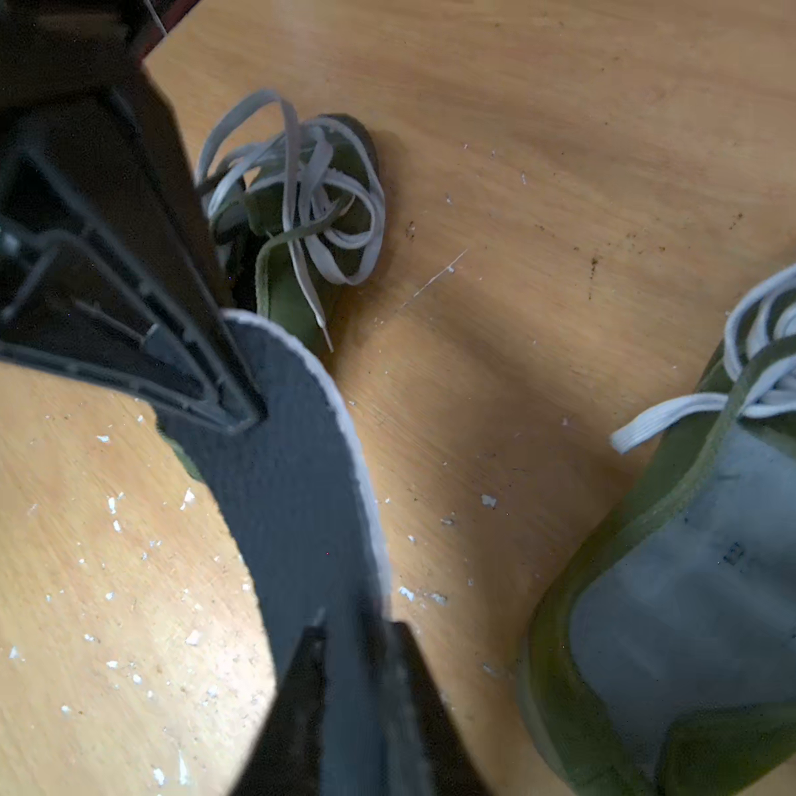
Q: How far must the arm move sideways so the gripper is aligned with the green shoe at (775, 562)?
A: 173mm to the right
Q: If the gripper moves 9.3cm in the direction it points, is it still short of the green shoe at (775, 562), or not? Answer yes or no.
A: no
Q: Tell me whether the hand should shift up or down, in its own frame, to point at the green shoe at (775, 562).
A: down
